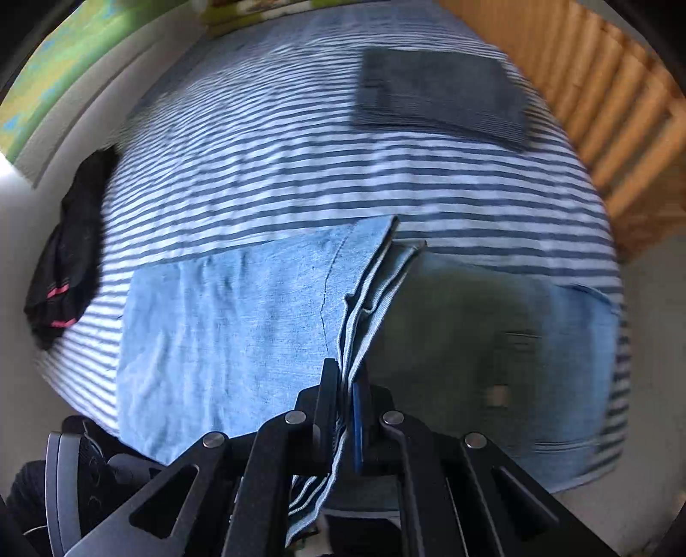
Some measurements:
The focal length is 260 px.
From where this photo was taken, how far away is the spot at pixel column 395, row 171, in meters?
0.285 meters
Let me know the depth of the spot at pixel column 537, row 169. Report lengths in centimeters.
25.3 centimeters
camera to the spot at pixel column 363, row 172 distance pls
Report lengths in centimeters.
29.2 centimeters
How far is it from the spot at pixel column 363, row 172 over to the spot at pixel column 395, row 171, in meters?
0.038 meters
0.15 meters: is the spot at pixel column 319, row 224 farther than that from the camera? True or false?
true
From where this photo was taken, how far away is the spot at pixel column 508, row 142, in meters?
0.262 meters
